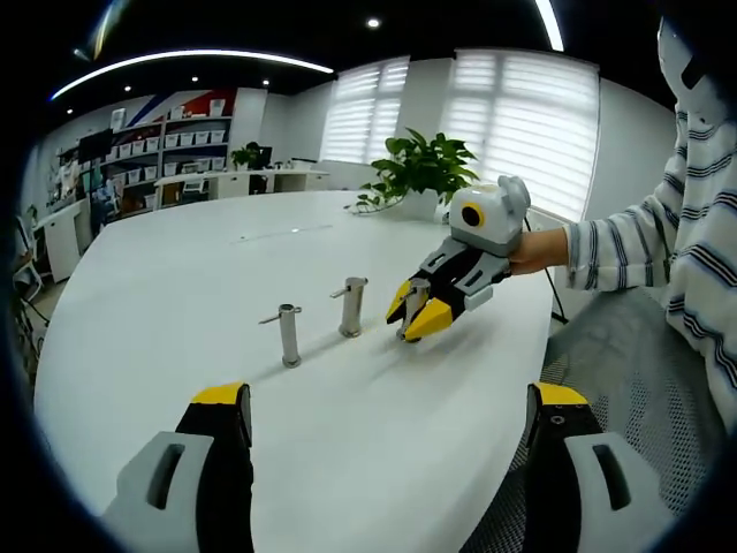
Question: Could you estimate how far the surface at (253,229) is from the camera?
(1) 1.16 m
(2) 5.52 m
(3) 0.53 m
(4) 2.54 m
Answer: 3

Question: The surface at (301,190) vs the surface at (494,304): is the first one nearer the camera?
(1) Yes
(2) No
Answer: 2

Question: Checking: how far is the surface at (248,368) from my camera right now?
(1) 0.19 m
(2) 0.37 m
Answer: 1

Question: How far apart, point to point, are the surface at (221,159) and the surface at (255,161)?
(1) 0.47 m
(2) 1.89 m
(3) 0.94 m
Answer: 2

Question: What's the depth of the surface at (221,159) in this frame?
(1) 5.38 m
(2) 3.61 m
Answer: 2

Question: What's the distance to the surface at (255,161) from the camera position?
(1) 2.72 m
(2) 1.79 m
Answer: 1

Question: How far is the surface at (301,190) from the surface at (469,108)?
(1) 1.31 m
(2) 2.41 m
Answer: 2

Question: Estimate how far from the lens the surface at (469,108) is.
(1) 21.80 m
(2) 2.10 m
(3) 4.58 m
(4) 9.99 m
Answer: 2

